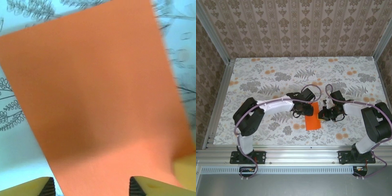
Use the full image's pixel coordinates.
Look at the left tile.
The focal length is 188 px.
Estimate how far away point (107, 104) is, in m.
0.125
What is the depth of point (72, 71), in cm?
11.6
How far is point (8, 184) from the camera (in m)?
0.118
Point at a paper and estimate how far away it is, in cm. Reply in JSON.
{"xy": [92, 106], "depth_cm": 12.2}
